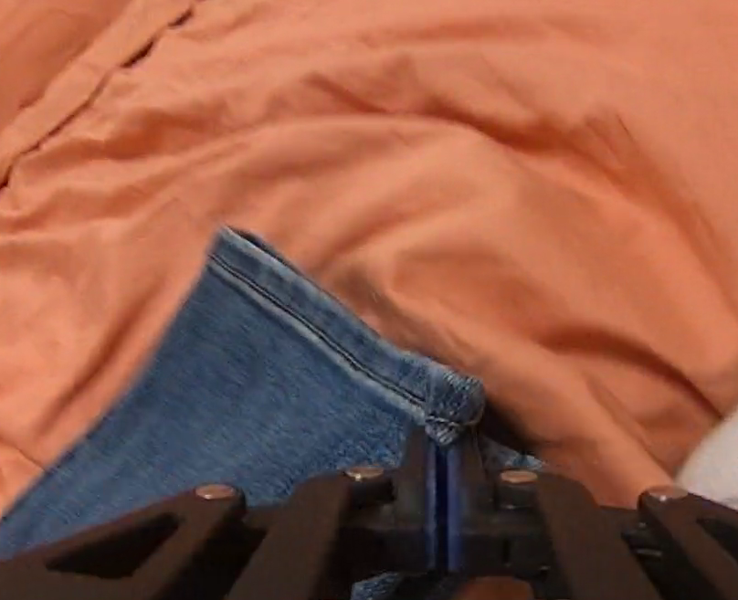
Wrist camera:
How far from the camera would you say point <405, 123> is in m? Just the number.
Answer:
0.250
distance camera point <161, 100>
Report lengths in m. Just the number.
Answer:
0.419
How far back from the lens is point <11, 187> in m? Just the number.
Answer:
0.655
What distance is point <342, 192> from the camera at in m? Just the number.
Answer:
0.259
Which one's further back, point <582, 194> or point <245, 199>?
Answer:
point <245, 199>
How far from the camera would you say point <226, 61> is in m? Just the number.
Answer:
0.425
